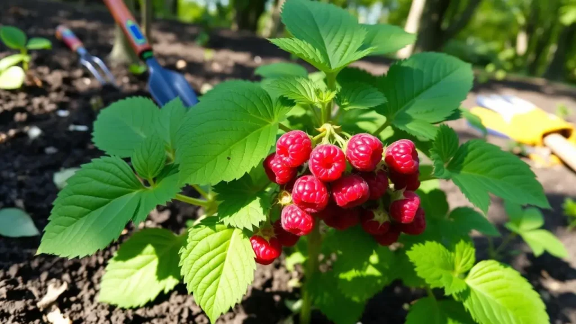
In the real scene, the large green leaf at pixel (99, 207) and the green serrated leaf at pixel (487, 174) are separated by 22 cm, point to point.
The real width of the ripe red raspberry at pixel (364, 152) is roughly 2 cm.
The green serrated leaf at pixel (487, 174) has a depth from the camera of 29 cm.
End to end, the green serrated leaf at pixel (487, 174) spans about 8 cm.
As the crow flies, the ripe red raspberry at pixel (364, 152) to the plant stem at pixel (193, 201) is 12 cm.
